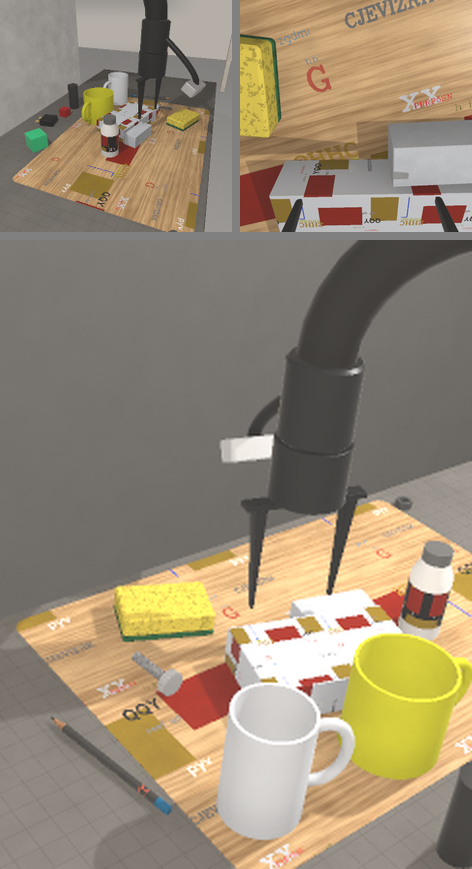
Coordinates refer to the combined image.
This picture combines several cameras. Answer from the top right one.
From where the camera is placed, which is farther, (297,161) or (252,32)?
(297,161)

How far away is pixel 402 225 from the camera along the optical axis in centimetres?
16.7

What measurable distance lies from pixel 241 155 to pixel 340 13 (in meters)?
0.137

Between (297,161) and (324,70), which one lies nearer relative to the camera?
(324,70)

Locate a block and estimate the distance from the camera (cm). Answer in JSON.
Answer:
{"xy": [450, 152], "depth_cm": 14.1}

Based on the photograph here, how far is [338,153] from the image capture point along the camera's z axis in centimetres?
18.4

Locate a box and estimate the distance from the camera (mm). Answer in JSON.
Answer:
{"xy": [376, 199], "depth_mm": 154}

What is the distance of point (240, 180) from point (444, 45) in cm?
19.8

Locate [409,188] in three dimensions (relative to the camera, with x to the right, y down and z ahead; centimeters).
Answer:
(3.9, 5.2, 15.6)

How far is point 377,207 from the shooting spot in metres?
0.157

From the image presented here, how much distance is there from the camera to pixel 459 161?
0.473 ft

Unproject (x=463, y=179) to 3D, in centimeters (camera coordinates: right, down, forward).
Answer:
(7.6, 4.5, 15.2)

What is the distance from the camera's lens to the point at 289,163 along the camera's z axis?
184 millimetres

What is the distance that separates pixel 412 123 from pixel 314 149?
0.081 m

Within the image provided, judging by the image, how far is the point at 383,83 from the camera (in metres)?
0.154

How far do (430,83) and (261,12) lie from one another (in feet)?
0.384

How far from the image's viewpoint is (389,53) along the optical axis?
144 millimetres

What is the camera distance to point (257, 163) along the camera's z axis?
191 millimetres
